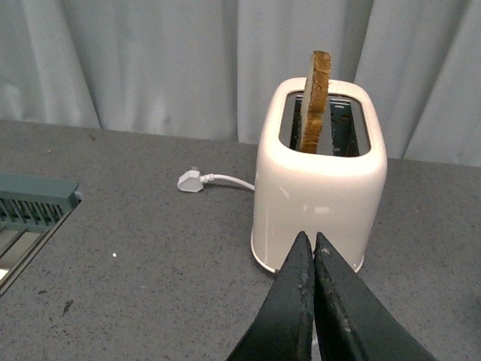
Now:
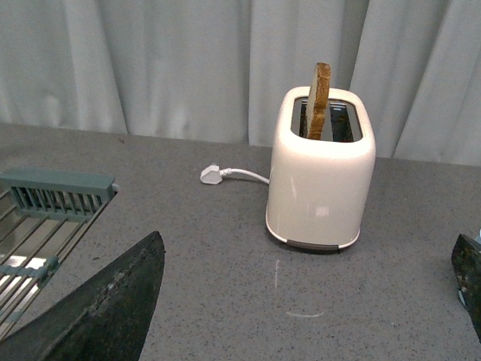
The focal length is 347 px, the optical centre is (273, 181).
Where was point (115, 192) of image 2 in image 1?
[79, 201]
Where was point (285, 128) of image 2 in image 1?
[273, 137]
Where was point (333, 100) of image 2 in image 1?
[334, 96]
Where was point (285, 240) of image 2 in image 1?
[272, 270]
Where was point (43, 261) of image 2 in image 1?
out of view
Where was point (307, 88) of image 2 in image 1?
[303, 81]
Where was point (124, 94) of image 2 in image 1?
[94, 84]
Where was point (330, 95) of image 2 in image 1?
[331, 90]
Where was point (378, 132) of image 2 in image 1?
[387, 129]
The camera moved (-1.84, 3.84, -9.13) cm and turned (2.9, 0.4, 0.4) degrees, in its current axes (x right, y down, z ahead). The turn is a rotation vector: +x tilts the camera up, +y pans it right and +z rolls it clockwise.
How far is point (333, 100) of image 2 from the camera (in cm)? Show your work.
Same point in image 1: (334, 96)
Lens distortion: small
Corrected for the turn = (334, 96) rotated by (-2.9, -0.4, -0.4) degrees = (330, 114)
Disparity in y = 114 - 100 = 14 px
Pixels from centre = 114 - 181 = -67 px
Depth = (focal length × move down - pixels from centre × move ahead) / disparity = (347 × 3.84 - (-67) × (-9.13)) / 14 = (1332.48 - 611.71) / 14 = 720.77 / 14 = 51.5 cm
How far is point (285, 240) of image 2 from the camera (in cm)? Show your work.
Same point in image 1: (272, 270)
Lens distortion: small
Corrected for the turn = (272, 270) rotated by (-2.9, -0.4, -0.4) degrees = (270, 289)
Disparity in y = 289 - 240 = 49 px
Pixels from centre = 289 - 181 = 108 px
Depth = (focal length × move down - pixels from centre × move ahead) / disparity = (347 × 3.84 - 108 × (-9.13)) / 49 = (1332.48 - (-986.04)) / 49 = 2318.52 / 49 = 47.3 cm
